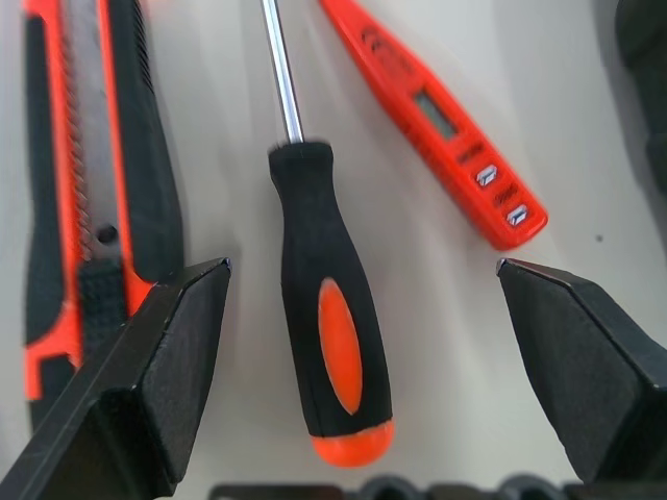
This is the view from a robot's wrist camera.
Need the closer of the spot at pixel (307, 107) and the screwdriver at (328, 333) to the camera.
the screwdriver at (328, 333)

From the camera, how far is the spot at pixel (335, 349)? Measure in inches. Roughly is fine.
4 in

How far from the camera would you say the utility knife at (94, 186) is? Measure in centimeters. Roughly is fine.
11 cm

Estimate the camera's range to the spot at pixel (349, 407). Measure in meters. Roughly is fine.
0.10 m

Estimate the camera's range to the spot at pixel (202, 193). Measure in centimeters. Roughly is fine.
12 cm

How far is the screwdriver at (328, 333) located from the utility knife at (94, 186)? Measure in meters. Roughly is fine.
0.07 m

